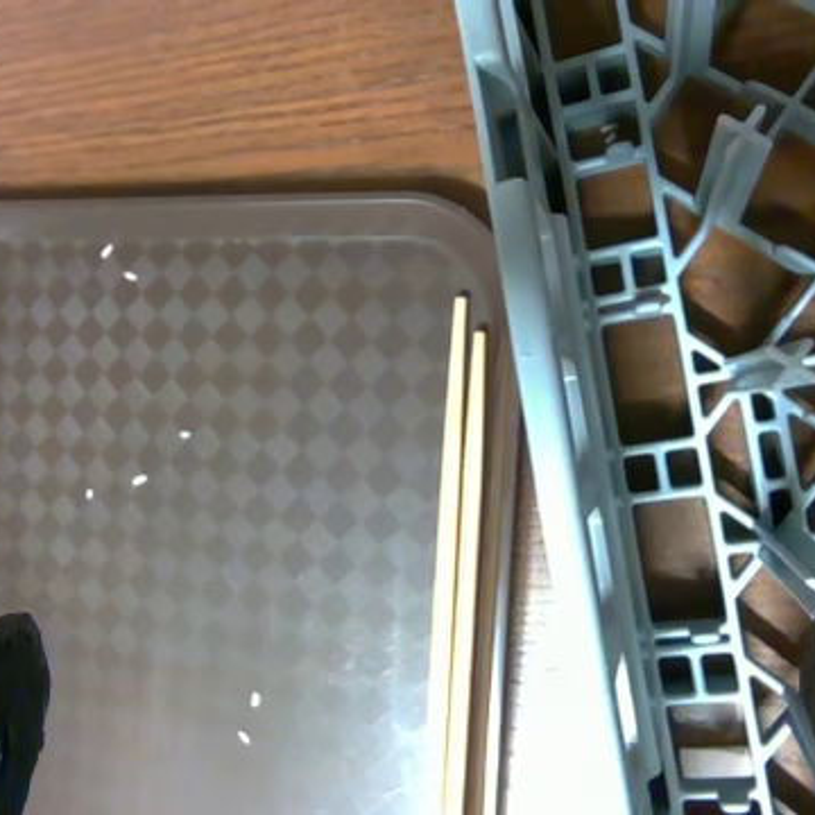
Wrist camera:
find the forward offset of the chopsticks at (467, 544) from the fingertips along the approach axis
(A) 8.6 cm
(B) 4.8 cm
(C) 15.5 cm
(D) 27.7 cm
C

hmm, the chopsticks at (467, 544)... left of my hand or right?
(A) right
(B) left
A

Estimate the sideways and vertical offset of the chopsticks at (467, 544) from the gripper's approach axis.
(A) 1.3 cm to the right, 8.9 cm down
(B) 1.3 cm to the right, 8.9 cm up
A

